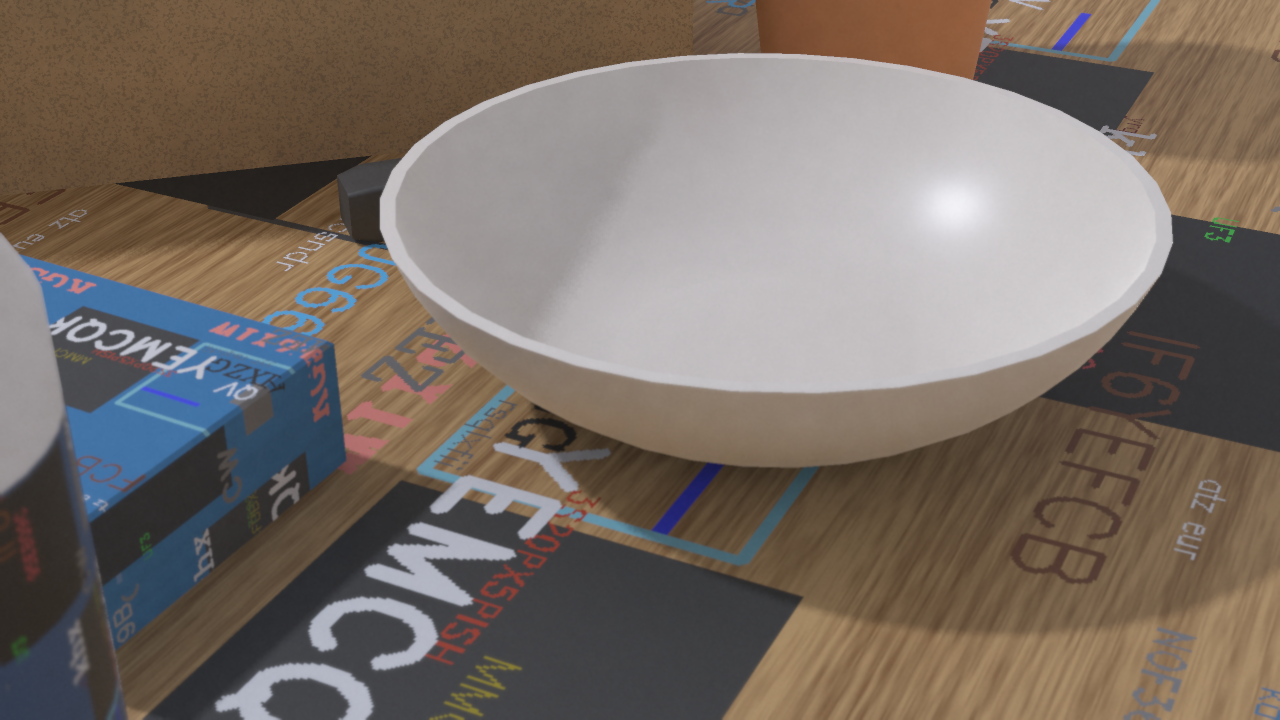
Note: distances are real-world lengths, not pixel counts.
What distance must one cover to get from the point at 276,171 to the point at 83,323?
132mm

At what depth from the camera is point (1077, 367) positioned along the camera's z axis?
12.43 inches

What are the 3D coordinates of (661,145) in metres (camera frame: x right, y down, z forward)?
(0.005, -0.050, 0.409)

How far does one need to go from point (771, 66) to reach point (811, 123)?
16 mm

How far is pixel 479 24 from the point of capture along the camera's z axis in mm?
452

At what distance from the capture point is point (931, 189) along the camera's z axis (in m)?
0.397

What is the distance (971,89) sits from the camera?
39.5cm

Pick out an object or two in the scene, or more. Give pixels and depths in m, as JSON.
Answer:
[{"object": "box", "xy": [183, 431], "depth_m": 0.296}]

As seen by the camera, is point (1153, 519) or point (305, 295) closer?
point (1153, 519)

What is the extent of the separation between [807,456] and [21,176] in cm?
23.7

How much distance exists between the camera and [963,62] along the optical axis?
475 millimetres

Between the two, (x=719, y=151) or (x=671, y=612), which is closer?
(x=671, y=612)

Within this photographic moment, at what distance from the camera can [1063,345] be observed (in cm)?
29.4

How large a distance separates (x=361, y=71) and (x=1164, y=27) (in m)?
0.251

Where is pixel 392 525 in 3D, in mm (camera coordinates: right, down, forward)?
(-45, 30, 319)

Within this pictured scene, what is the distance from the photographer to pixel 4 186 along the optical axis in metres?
0.441

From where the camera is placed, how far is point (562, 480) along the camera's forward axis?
1.086ft

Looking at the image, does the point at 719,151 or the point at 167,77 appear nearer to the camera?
the point at 719,151
